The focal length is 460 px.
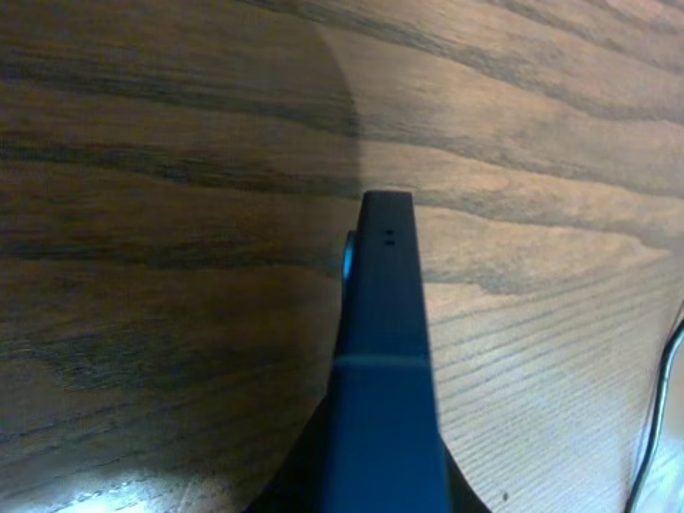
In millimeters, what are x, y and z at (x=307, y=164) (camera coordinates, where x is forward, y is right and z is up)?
(81, -6, 16)

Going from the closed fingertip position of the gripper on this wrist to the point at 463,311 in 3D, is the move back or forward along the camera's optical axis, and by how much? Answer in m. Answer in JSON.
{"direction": "forward", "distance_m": 0.023}

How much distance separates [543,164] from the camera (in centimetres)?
11.7

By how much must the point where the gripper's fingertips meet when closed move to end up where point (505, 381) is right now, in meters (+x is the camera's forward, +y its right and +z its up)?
(0.046, 0.045, -0.005)

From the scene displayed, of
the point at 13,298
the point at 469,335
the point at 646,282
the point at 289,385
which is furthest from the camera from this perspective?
the point at 646,282

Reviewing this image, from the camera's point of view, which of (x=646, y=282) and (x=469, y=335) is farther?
(x=646, y=282)

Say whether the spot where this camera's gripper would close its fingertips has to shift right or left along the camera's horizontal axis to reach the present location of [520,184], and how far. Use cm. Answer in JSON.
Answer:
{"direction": "right", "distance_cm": 3.9}

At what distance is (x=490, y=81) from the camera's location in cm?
9.7

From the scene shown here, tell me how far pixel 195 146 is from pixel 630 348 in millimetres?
198

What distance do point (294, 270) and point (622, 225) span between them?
12.3cm

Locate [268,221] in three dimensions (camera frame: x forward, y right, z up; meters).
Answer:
(0.080, -0.012, 0.006)

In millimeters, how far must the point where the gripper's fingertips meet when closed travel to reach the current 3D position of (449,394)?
40

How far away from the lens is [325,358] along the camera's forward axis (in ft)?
0.320

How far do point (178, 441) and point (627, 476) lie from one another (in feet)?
0.890

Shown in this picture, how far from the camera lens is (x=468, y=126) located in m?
0.098

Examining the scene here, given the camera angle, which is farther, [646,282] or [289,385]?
[646,282]

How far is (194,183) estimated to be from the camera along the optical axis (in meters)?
0.072

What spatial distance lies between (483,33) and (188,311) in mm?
78

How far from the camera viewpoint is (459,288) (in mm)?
114

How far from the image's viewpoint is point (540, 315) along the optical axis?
141mm

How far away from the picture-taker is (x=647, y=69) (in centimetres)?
13.0

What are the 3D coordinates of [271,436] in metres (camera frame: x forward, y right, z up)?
(0.096, -0.014, -0.037)

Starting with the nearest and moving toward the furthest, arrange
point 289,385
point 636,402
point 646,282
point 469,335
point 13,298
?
point 13,298 → point 289,385 → point 469,335 → point 646,282 → point 636,402

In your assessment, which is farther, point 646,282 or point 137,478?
point 646,282

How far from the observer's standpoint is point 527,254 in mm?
126
